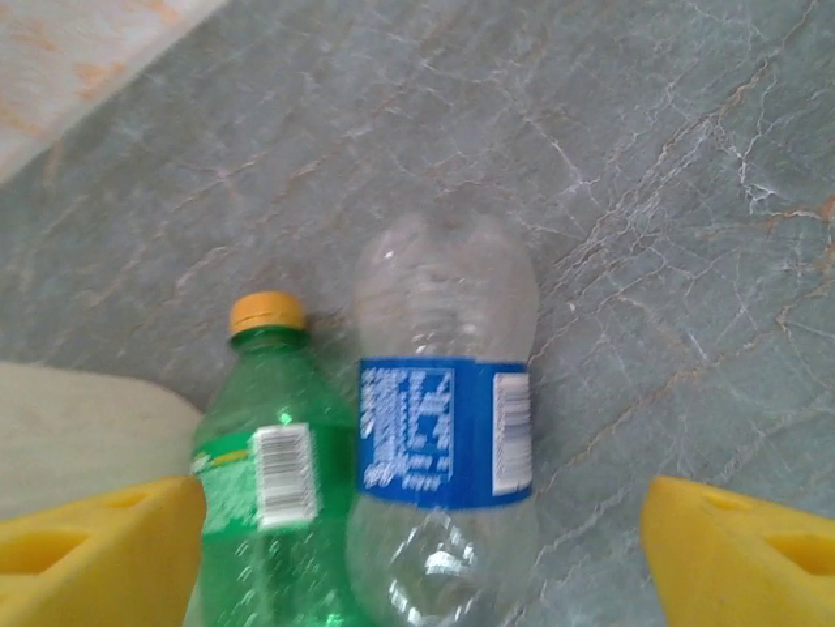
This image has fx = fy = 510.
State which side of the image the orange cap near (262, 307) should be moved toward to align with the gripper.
right
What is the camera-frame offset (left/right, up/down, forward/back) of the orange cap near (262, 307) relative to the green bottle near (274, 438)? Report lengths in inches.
0.6 left, then 1.7 up, then 1.5 forward
